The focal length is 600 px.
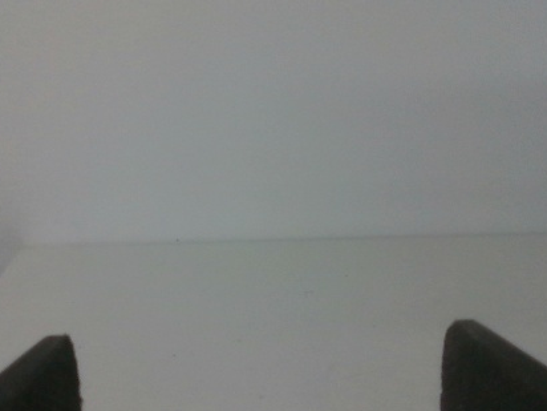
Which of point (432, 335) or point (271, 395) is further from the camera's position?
point (432, 335)

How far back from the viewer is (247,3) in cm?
57.5

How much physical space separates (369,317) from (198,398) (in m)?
0.173

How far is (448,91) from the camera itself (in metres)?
0.619

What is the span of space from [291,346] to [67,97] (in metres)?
0.331

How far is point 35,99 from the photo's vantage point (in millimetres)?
592

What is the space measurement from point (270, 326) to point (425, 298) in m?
0.148

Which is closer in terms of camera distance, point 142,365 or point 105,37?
point 142,365

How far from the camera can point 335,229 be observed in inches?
26.16

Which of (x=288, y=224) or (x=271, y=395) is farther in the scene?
(x=288, y=224)

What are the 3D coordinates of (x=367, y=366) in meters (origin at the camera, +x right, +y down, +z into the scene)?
(0.070, 0.121, 0.455)

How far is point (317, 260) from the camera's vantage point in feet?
2.041

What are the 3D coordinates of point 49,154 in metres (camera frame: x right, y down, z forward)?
(-0.231, -0.052, 0.613)

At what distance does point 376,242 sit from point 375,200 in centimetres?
4.7

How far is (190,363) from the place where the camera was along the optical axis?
0.456 m

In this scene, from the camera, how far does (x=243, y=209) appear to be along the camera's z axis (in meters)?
0.649

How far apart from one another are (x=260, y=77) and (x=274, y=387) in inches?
12.15

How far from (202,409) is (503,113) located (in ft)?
1.407

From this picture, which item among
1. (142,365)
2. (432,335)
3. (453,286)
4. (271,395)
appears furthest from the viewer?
(453,286)

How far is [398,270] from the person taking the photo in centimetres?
60.0

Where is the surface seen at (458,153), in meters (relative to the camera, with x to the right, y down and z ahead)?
(0.193, -0.054, 0.643)

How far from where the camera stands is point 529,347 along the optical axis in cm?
48.0

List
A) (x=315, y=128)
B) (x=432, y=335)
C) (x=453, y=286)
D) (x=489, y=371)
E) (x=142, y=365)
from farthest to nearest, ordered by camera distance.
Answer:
(x=315, y=128), (x=453, y=286), (x=432, y=335), (x=142, y=365), (x=489, y=371)
